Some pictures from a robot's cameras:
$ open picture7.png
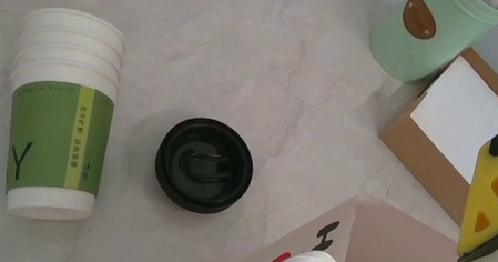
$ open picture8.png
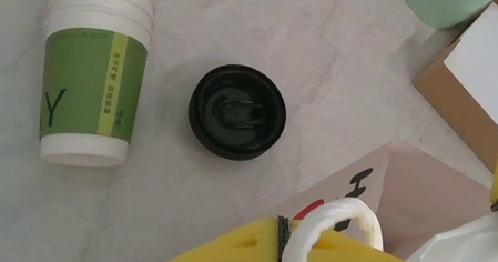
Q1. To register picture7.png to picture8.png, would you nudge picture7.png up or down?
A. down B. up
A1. B. up

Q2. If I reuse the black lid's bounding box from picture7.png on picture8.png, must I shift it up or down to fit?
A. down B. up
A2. B. up

